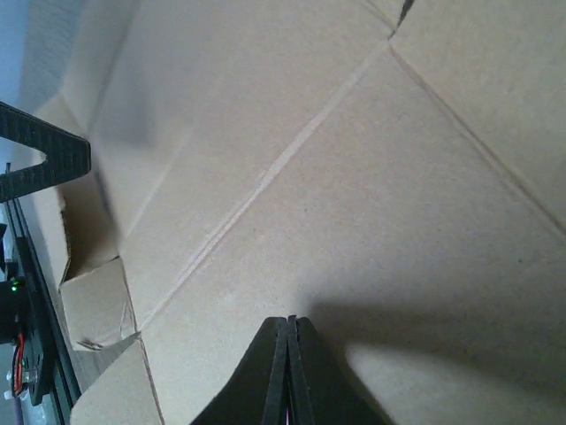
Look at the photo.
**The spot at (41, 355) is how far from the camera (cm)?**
29.7 cm

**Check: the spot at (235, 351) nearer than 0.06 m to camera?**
no

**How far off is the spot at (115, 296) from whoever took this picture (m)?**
0.189 m

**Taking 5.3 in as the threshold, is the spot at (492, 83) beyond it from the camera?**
no

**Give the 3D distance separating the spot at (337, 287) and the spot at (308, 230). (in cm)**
1.8 cm

